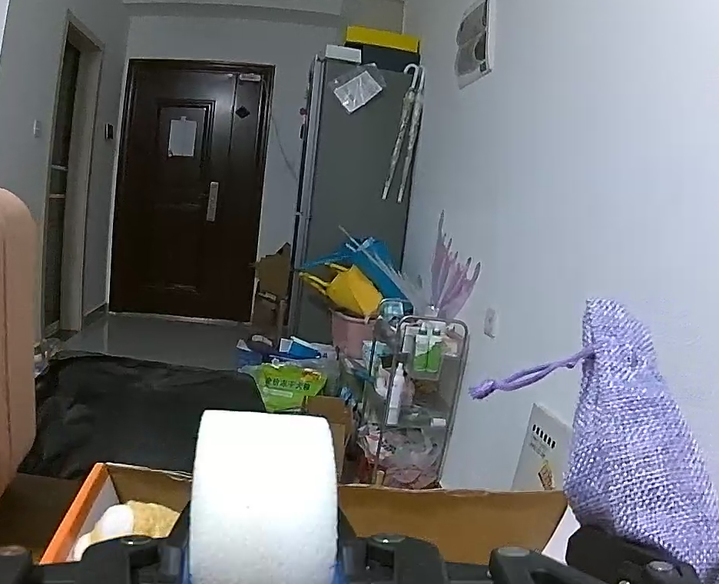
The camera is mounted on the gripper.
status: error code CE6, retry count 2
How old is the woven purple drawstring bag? I can't tell its age from a photo.
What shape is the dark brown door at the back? It's a tall upright rectangle.
Pick the farther one: the white sponge roll near (263, 522) or the point at (515, 412). point at (515, 412)
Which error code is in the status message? The error code is CE6.
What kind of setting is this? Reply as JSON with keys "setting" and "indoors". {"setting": "home interior", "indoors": true}
Estimate depth: the open cardboard box near (459, 519). Measure in centimetres. Just the number. 36.0
